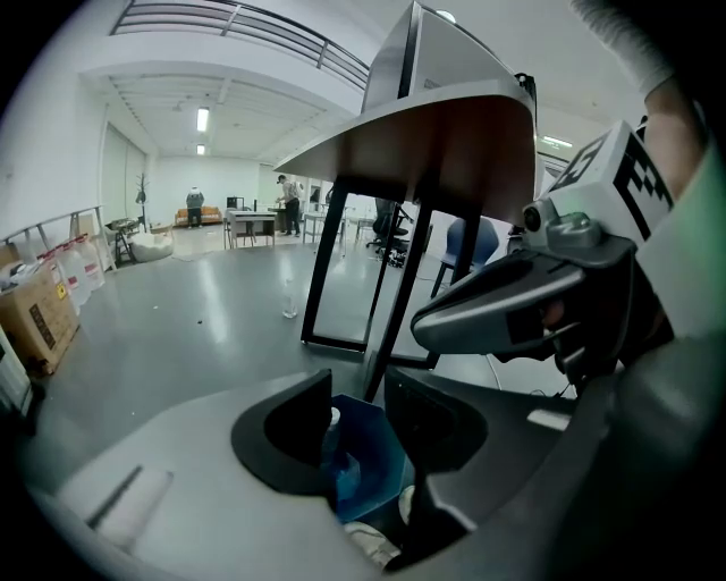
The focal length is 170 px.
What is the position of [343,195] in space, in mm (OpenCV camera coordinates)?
(-46, -298, 520)

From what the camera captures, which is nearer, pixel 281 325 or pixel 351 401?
pixel 351 401

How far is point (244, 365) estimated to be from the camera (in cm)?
61.8

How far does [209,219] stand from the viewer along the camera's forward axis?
4.920 metres

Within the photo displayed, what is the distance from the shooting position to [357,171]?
389 millimetres

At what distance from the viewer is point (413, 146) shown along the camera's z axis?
0.194 metres

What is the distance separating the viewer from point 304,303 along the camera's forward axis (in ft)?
3.818

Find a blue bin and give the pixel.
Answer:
[370,460]

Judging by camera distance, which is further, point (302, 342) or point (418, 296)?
point (418, 296)

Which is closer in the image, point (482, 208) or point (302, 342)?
point (482, 208)

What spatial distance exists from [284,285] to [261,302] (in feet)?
1.005

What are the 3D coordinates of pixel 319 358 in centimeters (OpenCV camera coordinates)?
(-17.3, 32.5, 74.5)

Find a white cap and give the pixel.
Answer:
(334, 419)

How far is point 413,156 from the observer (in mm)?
225

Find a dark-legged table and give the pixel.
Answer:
[455, 136]

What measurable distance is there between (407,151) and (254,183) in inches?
286.56

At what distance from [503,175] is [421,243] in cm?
17.8

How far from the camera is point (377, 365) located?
1.466ft

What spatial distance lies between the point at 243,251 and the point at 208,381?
2011 millimetres

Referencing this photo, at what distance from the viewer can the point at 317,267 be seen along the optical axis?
0.630 metres
